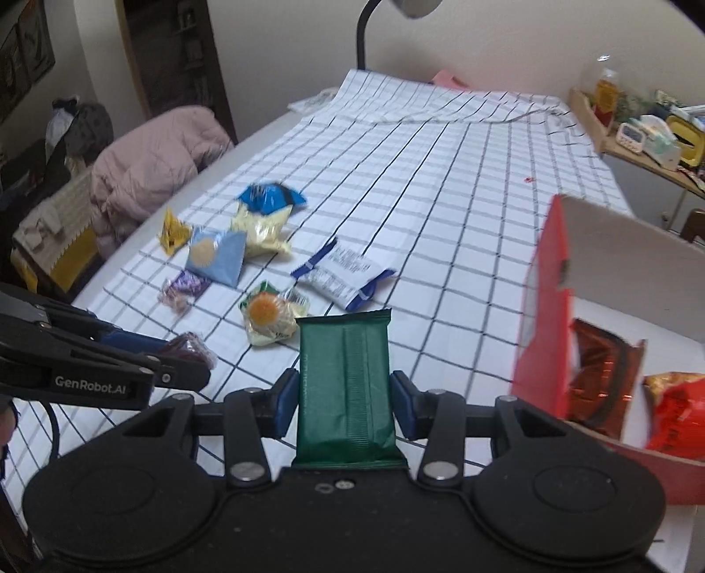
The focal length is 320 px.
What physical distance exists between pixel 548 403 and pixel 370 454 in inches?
3.59

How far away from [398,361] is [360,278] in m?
0.09

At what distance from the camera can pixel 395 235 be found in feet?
1.24

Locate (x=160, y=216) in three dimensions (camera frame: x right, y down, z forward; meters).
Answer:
(-0.310, -0.140, 0.475)

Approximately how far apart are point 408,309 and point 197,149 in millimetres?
1013

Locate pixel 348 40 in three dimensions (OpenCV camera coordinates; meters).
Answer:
(0.011, -0.844, 0.825)

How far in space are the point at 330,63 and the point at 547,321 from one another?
1.11 metres

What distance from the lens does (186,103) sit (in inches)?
109.88

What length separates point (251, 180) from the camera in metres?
0.51

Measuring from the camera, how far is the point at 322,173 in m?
0.49

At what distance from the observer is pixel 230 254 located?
344 mm

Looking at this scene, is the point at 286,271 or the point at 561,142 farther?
the point at 561,142

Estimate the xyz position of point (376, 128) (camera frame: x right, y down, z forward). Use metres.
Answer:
(0.066, -0.361, 0.622)

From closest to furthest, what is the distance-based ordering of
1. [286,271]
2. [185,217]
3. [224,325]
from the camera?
1. [224,325]
2. [286,271]
3. [185,217]

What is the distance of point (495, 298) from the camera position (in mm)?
302

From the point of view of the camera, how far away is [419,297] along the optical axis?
1.021ft

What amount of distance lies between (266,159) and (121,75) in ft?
6.12

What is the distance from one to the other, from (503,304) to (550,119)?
642 mm

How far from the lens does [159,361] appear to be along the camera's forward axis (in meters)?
0.15

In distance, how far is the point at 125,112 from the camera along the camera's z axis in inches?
58.87

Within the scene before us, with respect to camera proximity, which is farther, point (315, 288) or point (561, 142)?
point (561, 142)

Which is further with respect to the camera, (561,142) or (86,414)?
(561,142)

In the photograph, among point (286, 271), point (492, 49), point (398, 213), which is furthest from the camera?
point (492, 49)
